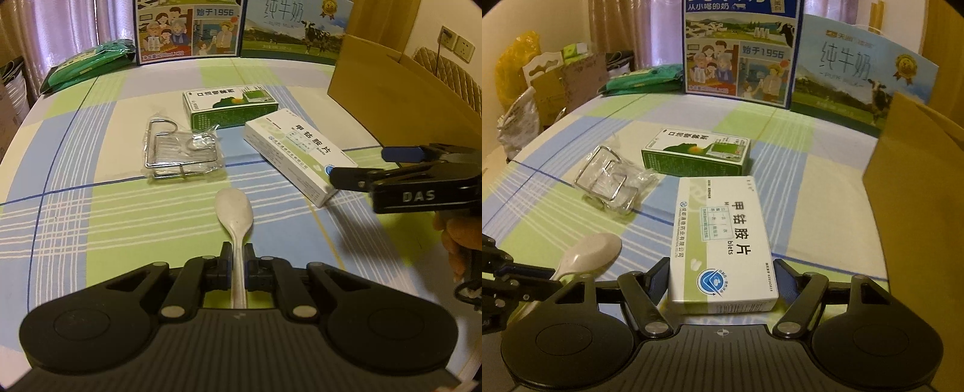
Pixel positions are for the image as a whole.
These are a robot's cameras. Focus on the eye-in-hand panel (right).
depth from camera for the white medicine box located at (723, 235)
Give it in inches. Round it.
6 inches from the camera.
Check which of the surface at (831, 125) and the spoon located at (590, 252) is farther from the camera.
The more distant is the surface at (831, 125).
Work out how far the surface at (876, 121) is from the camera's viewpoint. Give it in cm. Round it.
Somewhere near 33 centimeters.
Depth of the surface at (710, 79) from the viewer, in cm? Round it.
Its depth is about 40 centimeters.
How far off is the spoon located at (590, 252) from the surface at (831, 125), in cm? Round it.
It comes to 42 centimeters.
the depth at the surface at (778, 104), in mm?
It's 396 millimeters away.
